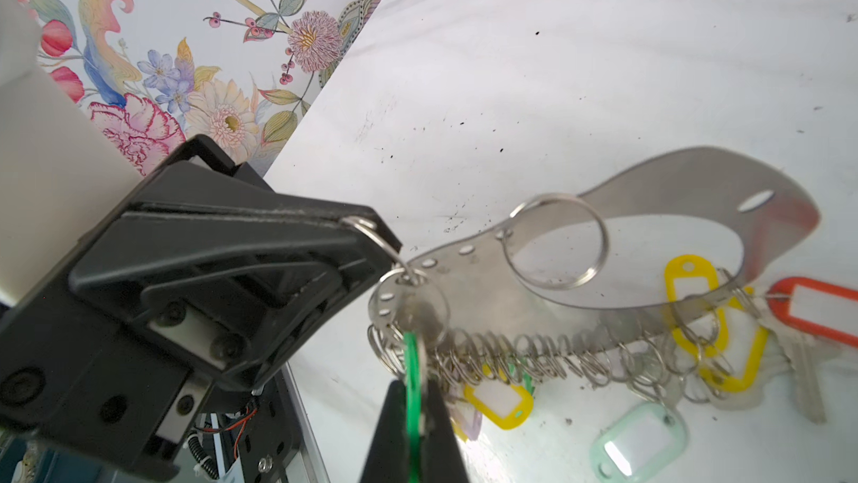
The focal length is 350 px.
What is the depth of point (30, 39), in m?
0.088
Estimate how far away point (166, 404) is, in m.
0.112
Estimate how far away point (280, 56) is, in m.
0.557
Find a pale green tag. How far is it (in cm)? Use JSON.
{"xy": [638, 445], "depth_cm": 17.7}
